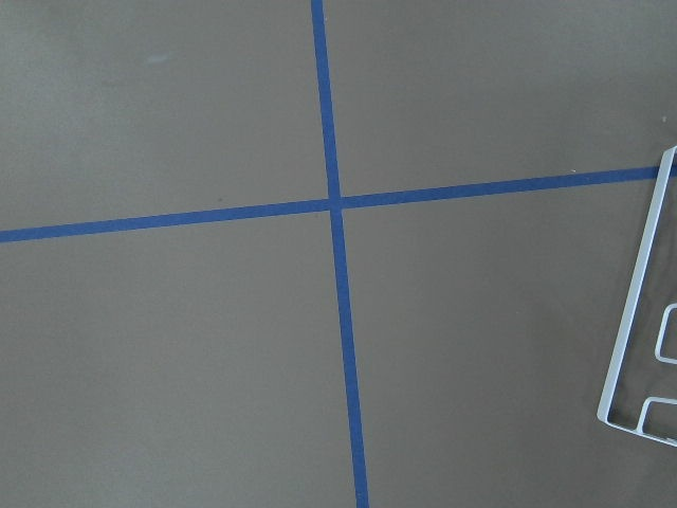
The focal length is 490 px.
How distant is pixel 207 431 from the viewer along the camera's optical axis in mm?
412

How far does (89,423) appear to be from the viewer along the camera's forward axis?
41.8 cm

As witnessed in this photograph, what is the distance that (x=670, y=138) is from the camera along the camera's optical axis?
1.322 feet

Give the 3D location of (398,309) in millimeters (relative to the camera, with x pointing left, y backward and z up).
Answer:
(-50, -408, -44)

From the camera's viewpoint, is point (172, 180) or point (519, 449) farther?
point (172, 180)

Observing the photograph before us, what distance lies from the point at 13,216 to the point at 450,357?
0.396 metres

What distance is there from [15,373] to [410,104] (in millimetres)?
412

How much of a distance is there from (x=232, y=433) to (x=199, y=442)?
2.9cm

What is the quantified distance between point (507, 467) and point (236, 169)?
332 millimetres

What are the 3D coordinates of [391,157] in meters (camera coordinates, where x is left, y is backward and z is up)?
(-0.045, -0.414, 0.083)

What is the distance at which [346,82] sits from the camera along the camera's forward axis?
42.0 centimetres

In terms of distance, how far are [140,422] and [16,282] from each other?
164mm

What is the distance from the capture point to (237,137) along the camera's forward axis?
0.422 m

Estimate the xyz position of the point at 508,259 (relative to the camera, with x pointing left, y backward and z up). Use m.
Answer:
(-0.140, -0.405, -0.003)

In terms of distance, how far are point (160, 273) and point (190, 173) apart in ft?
0.296

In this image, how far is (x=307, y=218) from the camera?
0.416m

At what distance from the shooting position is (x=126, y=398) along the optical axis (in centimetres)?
41.7

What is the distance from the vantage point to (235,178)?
420 mm

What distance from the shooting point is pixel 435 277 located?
0.407 m
